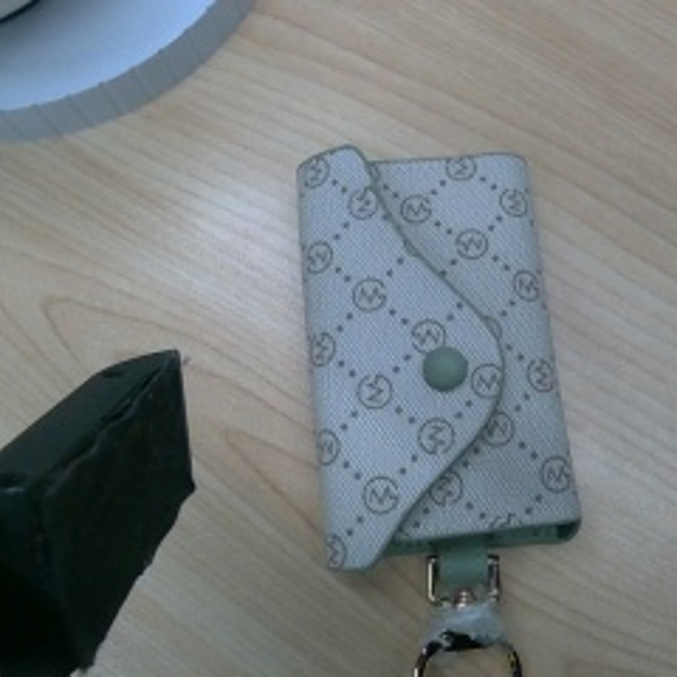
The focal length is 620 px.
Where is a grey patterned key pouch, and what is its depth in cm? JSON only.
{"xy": [441, 438], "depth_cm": 14.5}
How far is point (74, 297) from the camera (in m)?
0.180
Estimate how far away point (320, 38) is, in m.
0.199
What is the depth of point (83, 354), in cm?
17.6
